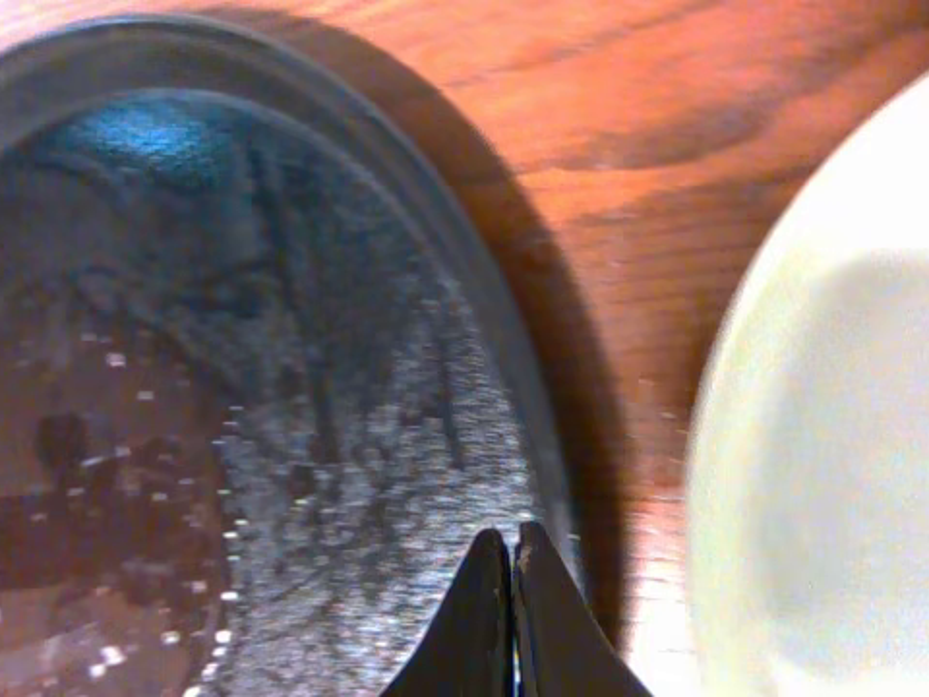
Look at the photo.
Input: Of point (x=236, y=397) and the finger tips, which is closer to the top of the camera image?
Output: point (x=236, y=397)
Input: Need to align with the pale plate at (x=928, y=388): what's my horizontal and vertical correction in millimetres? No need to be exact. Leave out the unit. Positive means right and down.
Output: +89, -10
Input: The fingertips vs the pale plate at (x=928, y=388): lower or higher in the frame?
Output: lower
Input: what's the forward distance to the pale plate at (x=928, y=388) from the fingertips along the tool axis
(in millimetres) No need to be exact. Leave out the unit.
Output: 41
